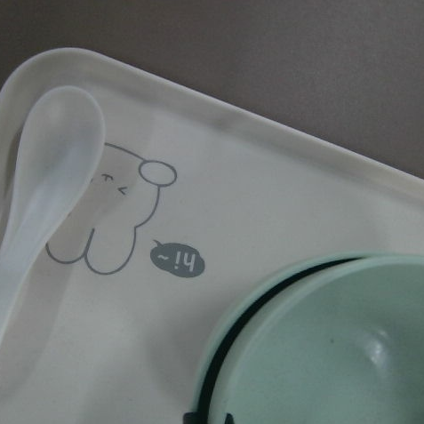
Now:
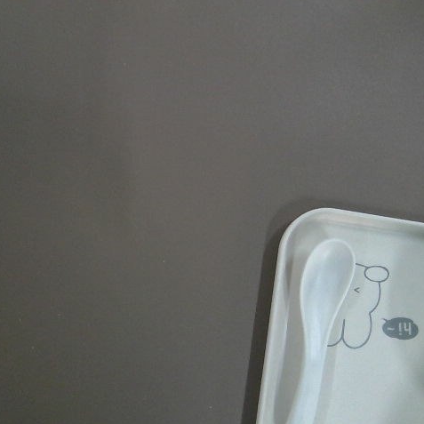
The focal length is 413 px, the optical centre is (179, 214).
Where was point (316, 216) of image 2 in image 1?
[72, 63]
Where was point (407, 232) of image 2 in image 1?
[217, 123]
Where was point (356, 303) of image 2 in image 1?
[116, 209]
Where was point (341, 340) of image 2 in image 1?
[83, 259]
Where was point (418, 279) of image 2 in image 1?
[219, 194]
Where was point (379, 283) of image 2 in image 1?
[158, 187]
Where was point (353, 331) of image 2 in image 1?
[104, 248]
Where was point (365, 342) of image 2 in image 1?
[120, 269]
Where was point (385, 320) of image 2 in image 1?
[157, 243]
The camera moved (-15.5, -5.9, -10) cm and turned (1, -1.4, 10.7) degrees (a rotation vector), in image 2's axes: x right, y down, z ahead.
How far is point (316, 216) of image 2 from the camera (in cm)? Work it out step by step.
In image 1: (72, 63)
Lens distortion: small
With the camera's turn undone = (72, 63) rotated by (-1, 1.4, -10.7) degrees = (58, 93)
Parallax in x = 58 − 316 = -258 px
Pixels from centre = 58 − 179 = -121 px
Depth = (focal length × move right − pixels from centre × move ahead) / parallax = (413 × (-15.5) − (-121) × (-10)) / (-258) = (-6401.5 − 1210) / (-258) = -7611.5 / (-258) = 29.5 cm
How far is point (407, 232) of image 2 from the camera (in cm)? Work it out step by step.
In image 1: (217, 123)
Lens distortion: small
With the camera's turn undone = (217, 123) rotated by (-1, 1.4, -10.7) degrees = (210, 124)
Parallax in x = 210 − 407 = -197 px
Pixels from centre = 210 − 179 = 31 px
Depth = (focal length × move right − pixels from centre × move ahead) / parallax = (413 × (-15.5) − 31 × (-10)) / (-197) = (-6401.5 − (-310)) / (-197) = -6091.5 / (-197) = 30.9 cm
